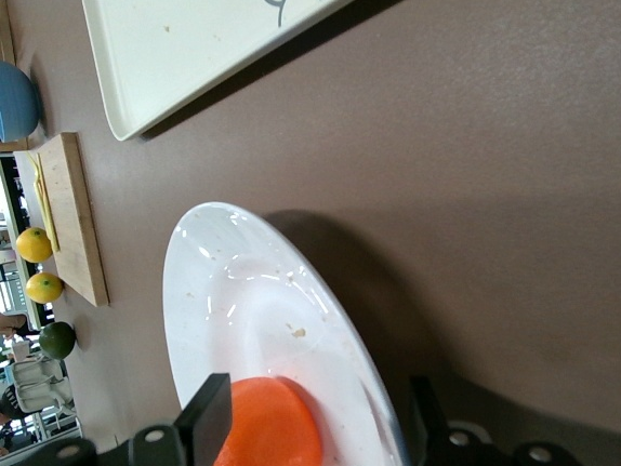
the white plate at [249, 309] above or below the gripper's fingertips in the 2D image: above
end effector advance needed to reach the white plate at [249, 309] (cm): 8.6
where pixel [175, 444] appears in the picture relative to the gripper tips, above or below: below
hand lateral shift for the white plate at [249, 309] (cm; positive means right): -4.7
